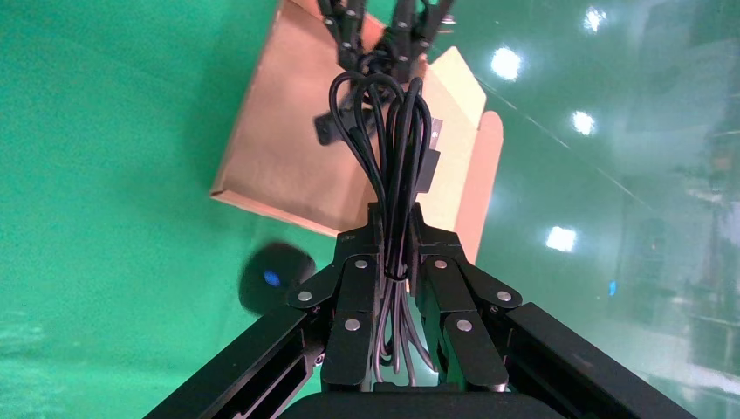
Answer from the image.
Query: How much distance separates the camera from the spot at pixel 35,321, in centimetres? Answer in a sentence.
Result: It's 28.5cm away.
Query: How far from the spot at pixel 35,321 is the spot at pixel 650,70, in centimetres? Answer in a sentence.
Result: I get 115.1cm.
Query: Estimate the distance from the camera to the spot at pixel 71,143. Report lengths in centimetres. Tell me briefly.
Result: Around 29.6cm.
